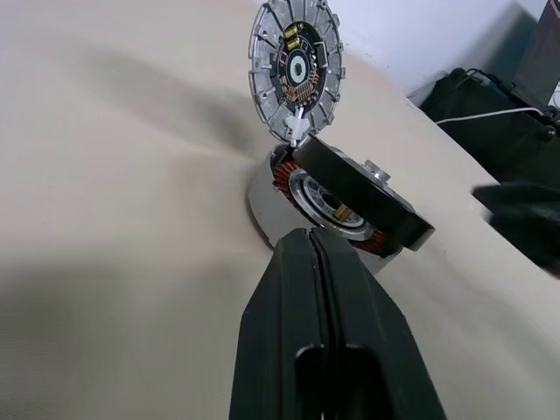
**Could you estimate how far the spot at 297,50 is from the camera, in inches? Leave out the unit.**
8.1

**what is distance of the spot at 290,115 to the camera
Report lengths in inches. Leave out the unit.**
8.2

**what is distance of the spot at 199,285 to the camera
Report lengths in inches. Leave out the unit.**
5.4

